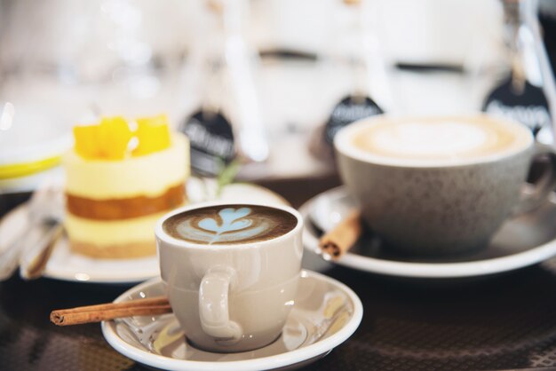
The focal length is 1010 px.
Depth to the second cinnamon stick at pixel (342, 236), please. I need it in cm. Its depth is about 51.9 cm.
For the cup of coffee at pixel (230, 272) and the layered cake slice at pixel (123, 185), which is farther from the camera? The layered cake slice.
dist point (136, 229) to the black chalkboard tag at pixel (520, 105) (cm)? I'd say 29.6 cm.
